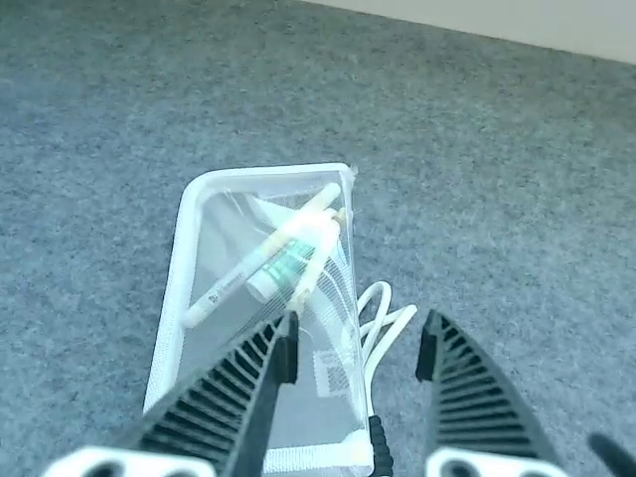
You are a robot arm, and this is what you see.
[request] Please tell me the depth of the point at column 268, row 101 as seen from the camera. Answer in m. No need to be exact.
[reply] 0.42
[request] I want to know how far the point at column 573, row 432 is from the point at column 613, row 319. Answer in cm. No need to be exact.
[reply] 9
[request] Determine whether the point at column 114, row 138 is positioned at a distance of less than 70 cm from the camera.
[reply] yes
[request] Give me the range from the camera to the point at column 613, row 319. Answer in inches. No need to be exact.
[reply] 12
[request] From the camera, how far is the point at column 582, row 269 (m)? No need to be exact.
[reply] 0.33
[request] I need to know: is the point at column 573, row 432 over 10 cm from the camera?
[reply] yes
